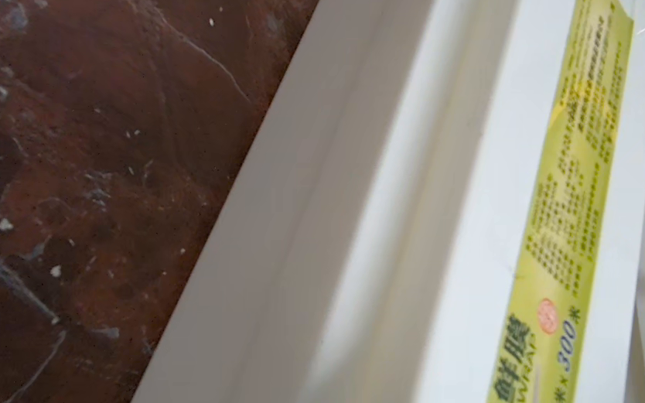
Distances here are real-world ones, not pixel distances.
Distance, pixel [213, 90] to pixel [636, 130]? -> 0.131 m
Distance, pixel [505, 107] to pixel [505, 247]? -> 0.029 m
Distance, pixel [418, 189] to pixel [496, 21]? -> 0.045 m
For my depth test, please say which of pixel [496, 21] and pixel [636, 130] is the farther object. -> Pixel [636, 130]
